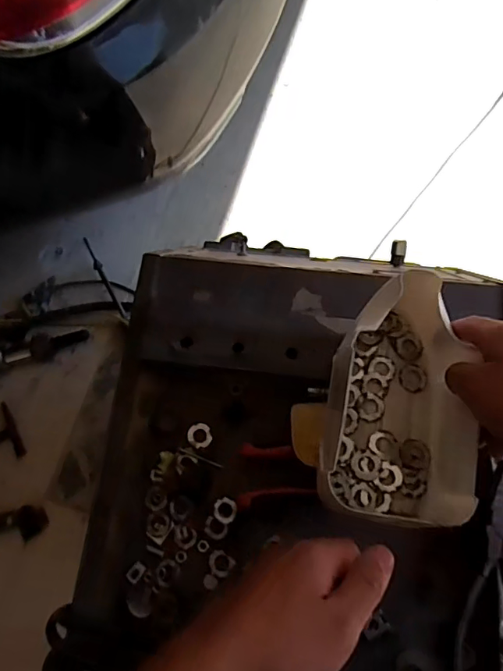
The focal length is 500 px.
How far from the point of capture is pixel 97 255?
148.7 centimetres

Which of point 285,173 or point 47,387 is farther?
point 285,173

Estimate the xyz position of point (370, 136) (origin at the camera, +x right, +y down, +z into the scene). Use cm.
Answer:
(41.0, -69.0, 172.2)

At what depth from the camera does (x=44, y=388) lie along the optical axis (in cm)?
140.8

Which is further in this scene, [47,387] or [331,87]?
[331,87]

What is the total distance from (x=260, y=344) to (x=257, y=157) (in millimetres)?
1326

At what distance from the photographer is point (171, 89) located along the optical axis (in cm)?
114.3

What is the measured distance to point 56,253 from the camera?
1541 mm

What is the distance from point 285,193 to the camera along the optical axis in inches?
64.24

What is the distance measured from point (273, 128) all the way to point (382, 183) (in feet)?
1.364

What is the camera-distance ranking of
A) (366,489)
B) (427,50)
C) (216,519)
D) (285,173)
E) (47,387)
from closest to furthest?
(366,489)
(216,519)
(47,387)
(285,173)
(427,50)

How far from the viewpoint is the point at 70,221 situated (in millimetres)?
1468

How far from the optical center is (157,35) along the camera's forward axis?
94.1 cm

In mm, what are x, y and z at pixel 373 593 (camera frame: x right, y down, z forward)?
(67, 141, 288)

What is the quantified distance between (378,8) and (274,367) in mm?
1993

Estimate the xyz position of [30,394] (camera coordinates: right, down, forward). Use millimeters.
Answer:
(-629, 166, 1393)

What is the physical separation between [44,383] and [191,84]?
904 mm

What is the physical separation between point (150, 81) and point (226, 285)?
818 mm

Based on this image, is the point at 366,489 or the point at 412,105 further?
the point at 412,105

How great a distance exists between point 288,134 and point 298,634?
5.453 ft

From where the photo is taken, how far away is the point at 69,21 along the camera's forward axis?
2.683 feet

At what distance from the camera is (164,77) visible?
1.119 meters

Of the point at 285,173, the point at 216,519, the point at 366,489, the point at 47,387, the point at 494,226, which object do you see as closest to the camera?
the point at 366,489
